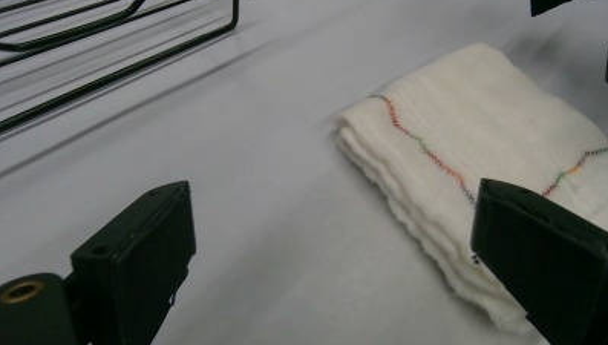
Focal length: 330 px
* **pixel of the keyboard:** not found
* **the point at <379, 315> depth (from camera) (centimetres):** 14.5
